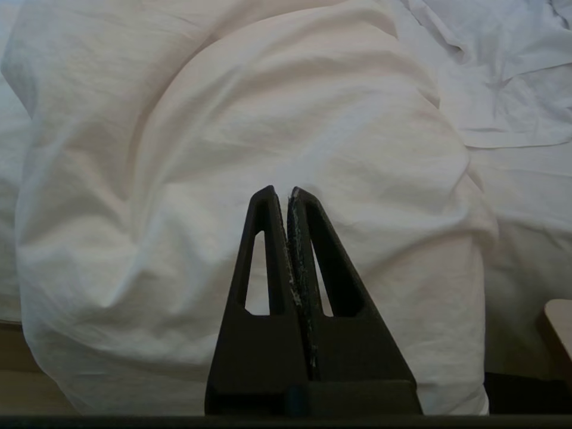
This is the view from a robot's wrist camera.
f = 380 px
1. Let me know the depth of point <167, 51>. Reply in plain English.
Roughly 29 cm.
2. Please give distance of point <493, 296> from point <192, 149>. Reply in plain English.
About 33 cm, straight-line.
3. For this image, determine the depth of point <224, 147>. Reply in plain English.
It's about 29 cm away.
4. Tell me which of point <493, 296> and point <192, 149> is more distant from the lens. Reply in plain English.
Point <493, 296>, I'd say.
